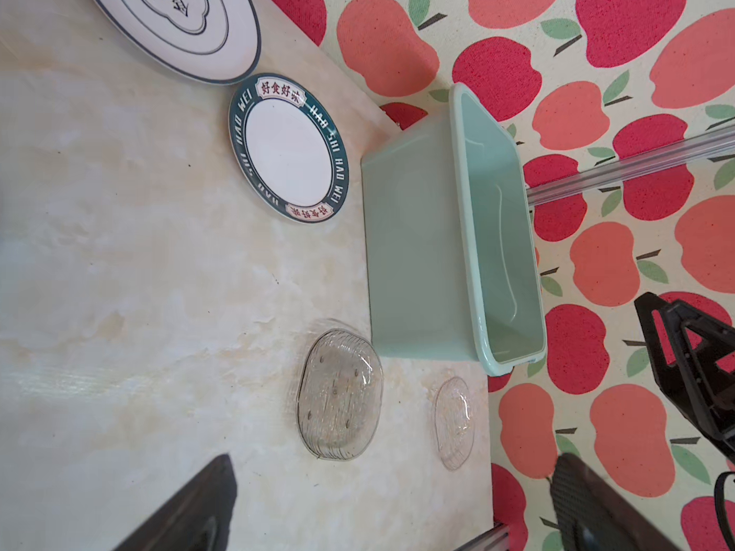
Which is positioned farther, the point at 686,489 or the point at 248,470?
the point at 686,489

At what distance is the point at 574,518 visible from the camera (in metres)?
0.08

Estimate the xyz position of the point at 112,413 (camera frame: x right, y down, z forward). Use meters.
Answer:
(-0.200, 0.102, 0.297)

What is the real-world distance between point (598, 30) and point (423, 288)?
0.47 meters

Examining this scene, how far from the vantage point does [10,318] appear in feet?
0.86

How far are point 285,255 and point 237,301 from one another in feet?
0.27

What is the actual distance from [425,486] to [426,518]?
0.137ft

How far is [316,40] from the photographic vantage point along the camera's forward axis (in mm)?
560

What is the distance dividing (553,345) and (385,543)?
54.5 centimetres

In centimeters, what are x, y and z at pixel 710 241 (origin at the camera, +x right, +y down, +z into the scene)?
(68.1, -6.3, 64.0)

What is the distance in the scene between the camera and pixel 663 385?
28.3cm

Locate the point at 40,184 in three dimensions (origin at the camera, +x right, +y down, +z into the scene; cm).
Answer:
(-24.6, -6.5, 28.6)

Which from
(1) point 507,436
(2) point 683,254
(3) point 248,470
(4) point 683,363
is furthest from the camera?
(1) point 507,436

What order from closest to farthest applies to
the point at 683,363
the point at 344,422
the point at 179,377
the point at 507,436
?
the point at 683,363 → the point at 179,377 → the point at 344,422 → the point at 507,436

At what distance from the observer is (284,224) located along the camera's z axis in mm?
448

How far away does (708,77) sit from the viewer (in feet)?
1.84

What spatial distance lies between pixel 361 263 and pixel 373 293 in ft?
0.15

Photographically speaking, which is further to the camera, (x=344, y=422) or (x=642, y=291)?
(x=642, y=291)

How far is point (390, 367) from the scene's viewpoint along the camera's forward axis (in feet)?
1.82

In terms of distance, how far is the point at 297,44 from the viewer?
1.683ft

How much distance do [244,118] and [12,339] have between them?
281 mm

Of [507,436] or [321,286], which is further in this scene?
[507,436]

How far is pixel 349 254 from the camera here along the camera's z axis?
0.53 metres
